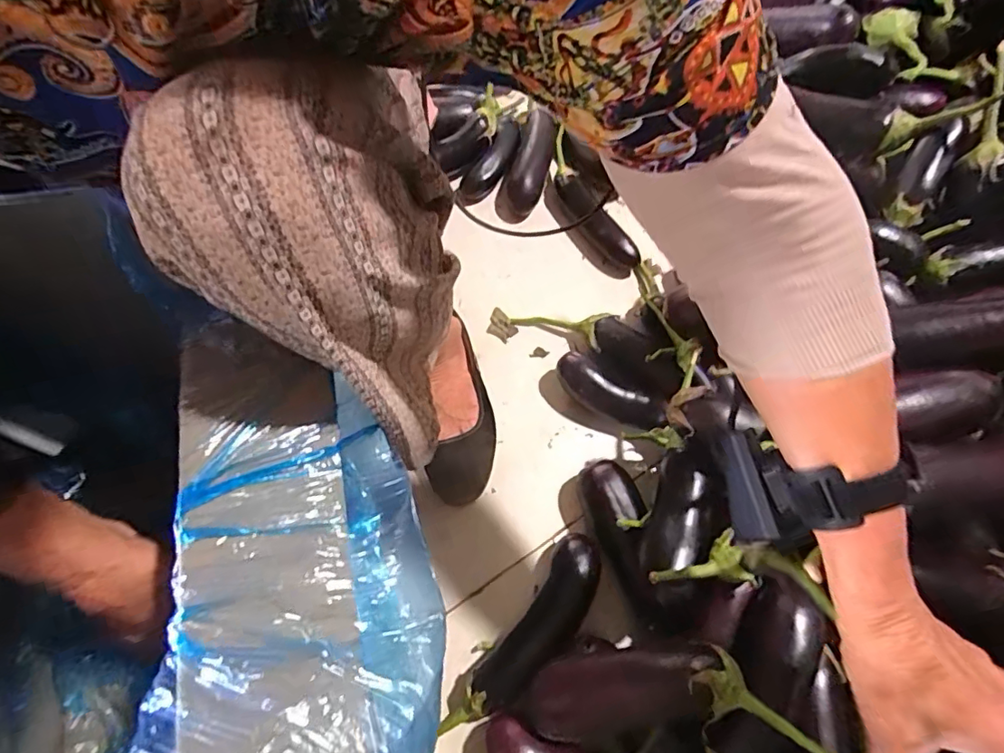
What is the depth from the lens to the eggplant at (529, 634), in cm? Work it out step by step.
Edges: (583, 534), (441, 735)
Real size parallel to the image plane ≈ 24.0 cm
Size in the image = √((583 - 441)² + (735 - 534)²) = 246 px
Focal length ≈ 530 px
Distance = focal length · real size / size in the image = 530 · 24.0 / 246 = 51.7 cm
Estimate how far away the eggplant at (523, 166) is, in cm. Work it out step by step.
Edges: (549, 114), (508, 223)
Real size parallel to the image plane ≈ 16.6 cm
Size in the image = √((549 - 508)² + (223 - 114)²) = 116 px
Distance = focal length · real size / size in the image = 530 · 16.6 / 116 = 75.8 cm
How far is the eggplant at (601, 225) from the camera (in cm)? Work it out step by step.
Edges: (553, 184), (631, 273)
Real size parallel to the image plane ≈ 16.3 cm
Size in the image = √((631 - 553)² + (273 - 184)²) = 118 px
Distance = focal length · real size / size in the image = 530 · 16.3 / 118 = 73.2 cm
